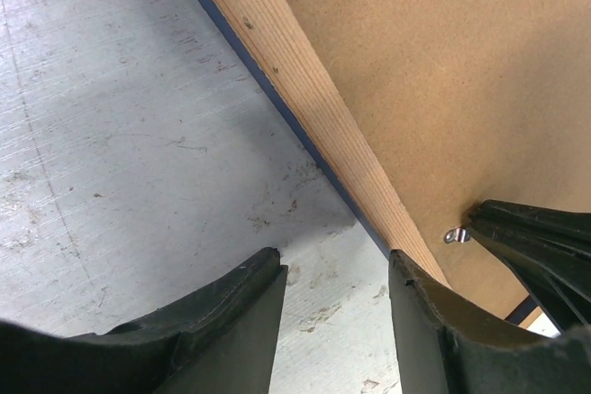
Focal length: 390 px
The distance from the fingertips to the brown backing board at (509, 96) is 10.2 centimetres.
